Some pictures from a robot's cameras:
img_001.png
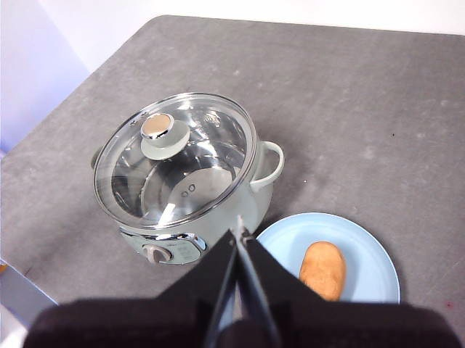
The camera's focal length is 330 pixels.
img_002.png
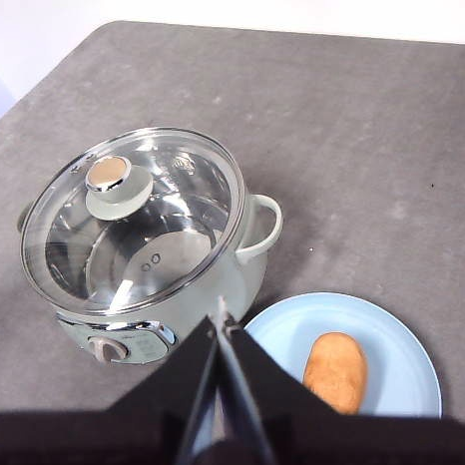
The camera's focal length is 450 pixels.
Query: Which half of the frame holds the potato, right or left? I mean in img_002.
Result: Right.
